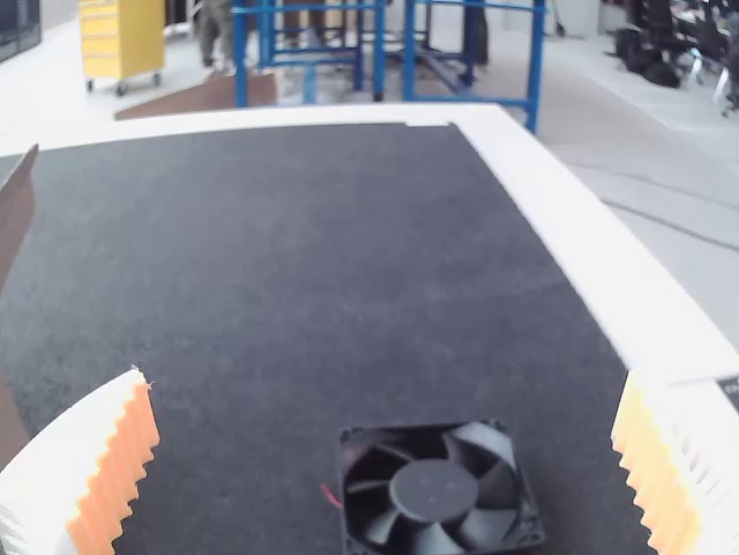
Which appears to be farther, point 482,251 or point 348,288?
point 482,251

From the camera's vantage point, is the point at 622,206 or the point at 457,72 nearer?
the point at 622,206

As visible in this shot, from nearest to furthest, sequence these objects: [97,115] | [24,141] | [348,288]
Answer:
[348,288], [24,141], [97,115]

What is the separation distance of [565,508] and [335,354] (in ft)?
0.66

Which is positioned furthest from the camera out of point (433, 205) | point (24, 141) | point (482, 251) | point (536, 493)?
point (24, 141)

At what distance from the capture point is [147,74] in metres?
4.76

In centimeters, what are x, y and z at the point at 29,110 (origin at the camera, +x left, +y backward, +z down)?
(280.1, -416.9, -145.4)

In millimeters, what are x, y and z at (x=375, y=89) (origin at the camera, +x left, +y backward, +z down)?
(12, -3182, -1051)

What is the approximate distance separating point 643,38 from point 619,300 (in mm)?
6065

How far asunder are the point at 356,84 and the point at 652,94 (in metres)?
3.05

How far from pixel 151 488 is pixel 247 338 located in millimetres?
158

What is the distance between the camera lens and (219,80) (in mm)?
3047

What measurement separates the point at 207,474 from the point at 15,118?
481.8 cm

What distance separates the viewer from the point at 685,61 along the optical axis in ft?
19.26

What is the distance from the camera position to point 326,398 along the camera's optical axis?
1.337 feet

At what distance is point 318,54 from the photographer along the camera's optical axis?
4503 millimetres

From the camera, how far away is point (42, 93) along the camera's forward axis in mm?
4668

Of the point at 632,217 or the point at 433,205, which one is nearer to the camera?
the point at 433,205

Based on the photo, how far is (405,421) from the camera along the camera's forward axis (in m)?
0.39

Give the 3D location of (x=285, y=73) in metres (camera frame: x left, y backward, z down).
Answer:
(0.619, -4.014, -1.461)

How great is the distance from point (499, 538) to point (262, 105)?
10.523ft

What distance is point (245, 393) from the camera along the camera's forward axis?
409mm

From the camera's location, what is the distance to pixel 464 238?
61.4cm
